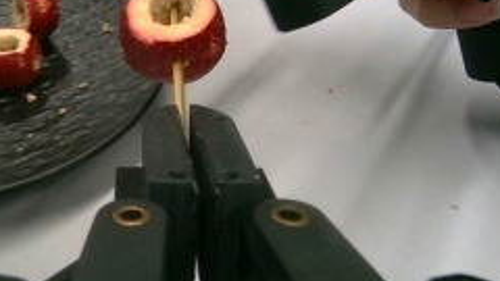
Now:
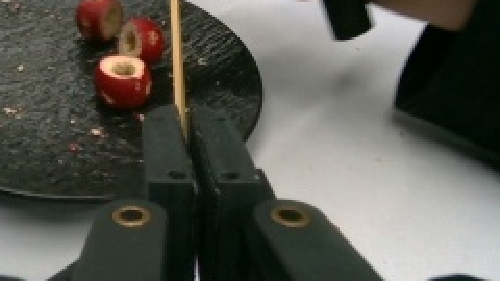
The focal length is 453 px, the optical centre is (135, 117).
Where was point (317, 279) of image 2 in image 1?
on the gripper
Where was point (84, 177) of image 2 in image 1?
out of view
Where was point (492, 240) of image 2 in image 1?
[422, 201]
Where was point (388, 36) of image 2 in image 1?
out of view
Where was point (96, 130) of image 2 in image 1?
out of view
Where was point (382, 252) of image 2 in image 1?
hidden
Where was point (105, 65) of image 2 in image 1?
out of view
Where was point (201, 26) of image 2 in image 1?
out of view
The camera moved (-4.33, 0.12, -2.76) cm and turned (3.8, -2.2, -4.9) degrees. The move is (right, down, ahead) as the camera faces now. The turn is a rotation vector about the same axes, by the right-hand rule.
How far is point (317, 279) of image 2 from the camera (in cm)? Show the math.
In image 1: it moves with the camera, so can't triangulate
Depth by eye ≈ 5.7 cm
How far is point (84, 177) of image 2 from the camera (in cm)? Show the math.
In image 1: out of view, so can't triangulate
Depth by eye ≈ 19.5 cm
